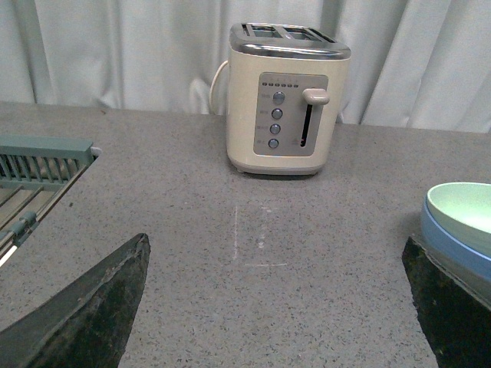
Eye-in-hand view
Q1. Would the green bowl at (459, 206) sit on the left once the photo is rotated through 180 degrees?
A1. yes

Q2. If the camera pans left, does the green bowl at (459, 206) leave the frame later or earlier than whatever is at the centre right now?
A2. earlier

